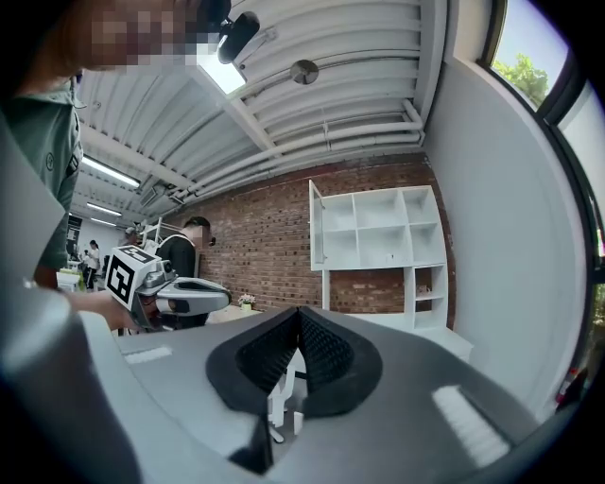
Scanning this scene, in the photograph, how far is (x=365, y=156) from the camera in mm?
1496

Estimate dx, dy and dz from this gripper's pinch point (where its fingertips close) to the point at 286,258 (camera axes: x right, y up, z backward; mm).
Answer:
(-114, -180, -1505)

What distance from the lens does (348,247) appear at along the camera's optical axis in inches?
52.25

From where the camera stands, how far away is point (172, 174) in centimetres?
196.2

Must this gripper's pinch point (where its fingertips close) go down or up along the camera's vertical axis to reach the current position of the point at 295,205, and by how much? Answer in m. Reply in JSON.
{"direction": "up", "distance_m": 0.444}

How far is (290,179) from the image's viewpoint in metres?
1.811

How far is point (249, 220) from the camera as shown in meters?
1.922

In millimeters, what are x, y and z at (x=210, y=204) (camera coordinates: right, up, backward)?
(-1588, 608, -2357)

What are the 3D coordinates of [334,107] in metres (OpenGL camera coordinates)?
(0.398, 1.421, -1.218)

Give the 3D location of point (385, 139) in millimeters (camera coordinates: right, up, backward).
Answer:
(887, 998, -1154)

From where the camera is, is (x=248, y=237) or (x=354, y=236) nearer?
(x=354, y=236)

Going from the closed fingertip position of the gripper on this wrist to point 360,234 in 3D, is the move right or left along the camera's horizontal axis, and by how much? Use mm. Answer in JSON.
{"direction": "right", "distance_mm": 577}

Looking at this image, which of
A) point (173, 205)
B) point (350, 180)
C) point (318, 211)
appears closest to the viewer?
point (318, 211)

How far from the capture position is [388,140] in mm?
1151

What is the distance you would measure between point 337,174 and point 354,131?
53.1cm

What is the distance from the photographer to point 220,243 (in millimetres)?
2051

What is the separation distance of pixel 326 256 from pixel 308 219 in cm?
56.2

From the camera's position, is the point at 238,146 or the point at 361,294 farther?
the point at 238,146

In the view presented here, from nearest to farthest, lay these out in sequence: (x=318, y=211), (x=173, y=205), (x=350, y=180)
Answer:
1. (x=318, y=211)
2. (x=350, y=180)
3. (x=173, y=205)

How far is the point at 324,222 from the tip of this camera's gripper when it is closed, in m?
1.187

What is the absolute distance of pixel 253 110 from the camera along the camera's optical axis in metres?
1.220

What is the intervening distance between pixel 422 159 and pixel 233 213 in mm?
2610

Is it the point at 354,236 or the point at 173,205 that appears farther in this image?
the point at 173,205

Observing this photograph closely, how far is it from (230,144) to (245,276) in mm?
1812

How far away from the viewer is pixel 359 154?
148.6cm

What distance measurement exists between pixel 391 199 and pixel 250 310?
1952mm

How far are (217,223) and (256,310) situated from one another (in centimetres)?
148.2
